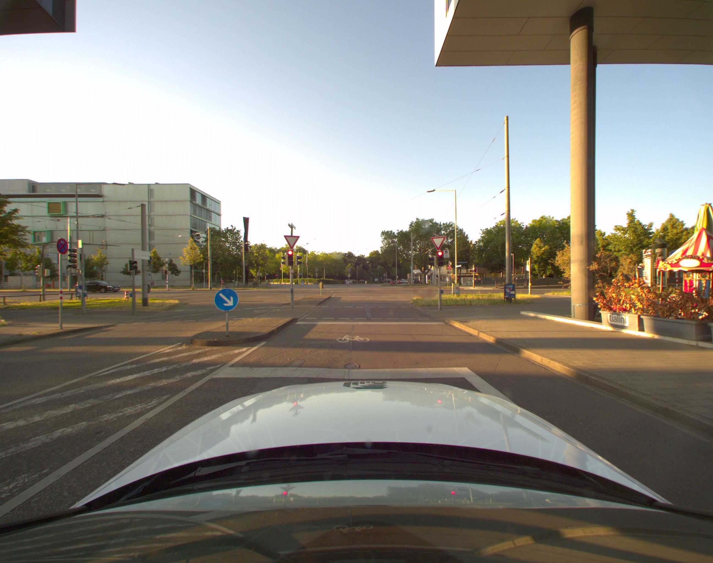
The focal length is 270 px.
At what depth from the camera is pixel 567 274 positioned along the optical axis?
34.5 feet

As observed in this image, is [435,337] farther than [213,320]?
No

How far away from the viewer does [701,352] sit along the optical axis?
16.4 ft

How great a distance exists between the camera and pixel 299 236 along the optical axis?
1429 centimetres

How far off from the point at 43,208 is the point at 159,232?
30294mm

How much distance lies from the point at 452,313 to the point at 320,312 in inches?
253

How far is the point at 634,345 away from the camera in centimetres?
564

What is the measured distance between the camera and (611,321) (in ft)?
24.3

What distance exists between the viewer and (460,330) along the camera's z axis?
8.36 meters

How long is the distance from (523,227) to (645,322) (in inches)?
2798

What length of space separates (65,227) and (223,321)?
301 feet

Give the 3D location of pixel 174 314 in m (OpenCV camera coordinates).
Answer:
(-10.04, 1.81, 14.32)

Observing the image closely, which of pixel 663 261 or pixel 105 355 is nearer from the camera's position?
pixel 105 355

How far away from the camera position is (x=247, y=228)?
71.2 meters

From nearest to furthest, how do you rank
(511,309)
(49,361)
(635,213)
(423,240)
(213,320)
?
(49,361) < (213,320) < (511,309) < (635,213) < (423,240)

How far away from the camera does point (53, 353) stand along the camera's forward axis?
635cm

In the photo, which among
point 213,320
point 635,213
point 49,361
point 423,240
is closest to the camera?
point 49,361

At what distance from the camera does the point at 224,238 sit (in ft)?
228

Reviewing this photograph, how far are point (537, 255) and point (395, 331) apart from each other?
163 ft

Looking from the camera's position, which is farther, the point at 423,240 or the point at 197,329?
the point at 423,240

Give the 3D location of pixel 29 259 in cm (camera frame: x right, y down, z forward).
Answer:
(-4617, -275, 3712)

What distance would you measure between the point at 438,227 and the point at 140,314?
6417cm

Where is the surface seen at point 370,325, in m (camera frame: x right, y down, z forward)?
(0.32, 1.61, 9.41)
